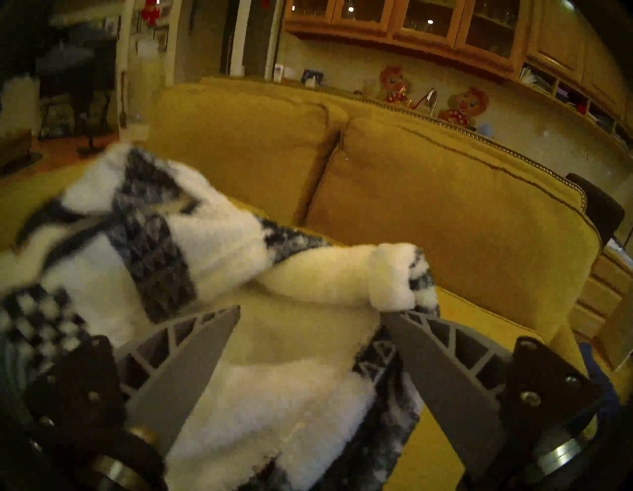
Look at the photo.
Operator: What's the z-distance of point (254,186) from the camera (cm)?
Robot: 55.7 centimetres
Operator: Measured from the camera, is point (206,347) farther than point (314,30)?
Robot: No
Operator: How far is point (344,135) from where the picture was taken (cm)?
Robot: 53.8 centimetres
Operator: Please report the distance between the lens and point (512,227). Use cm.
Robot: 39.1 centimetres
